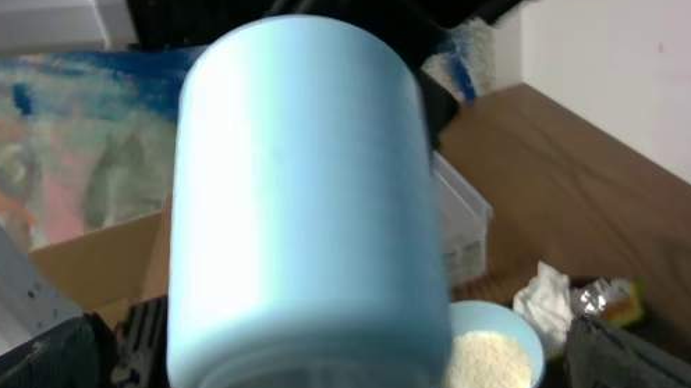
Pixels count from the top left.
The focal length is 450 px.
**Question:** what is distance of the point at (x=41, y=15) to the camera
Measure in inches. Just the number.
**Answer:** 8.8

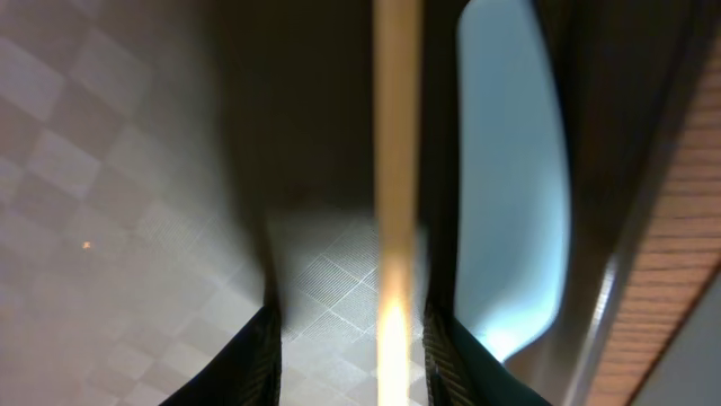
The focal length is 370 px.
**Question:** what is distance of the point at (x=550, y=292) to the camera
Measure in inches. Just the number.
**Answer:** 3.2

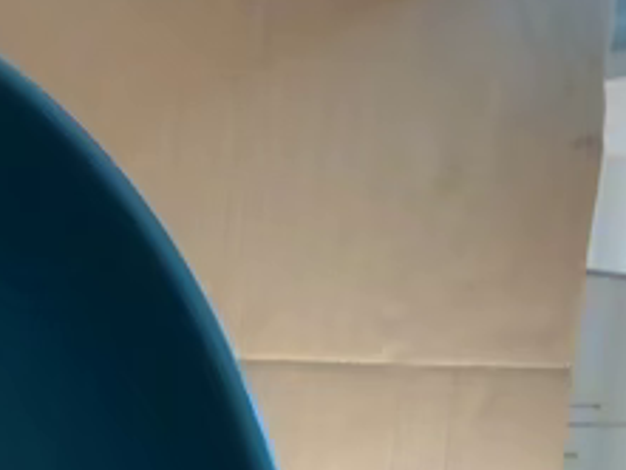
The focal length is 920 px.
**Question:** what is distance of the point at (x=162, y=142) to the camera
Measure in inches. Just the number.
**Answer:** 26.6

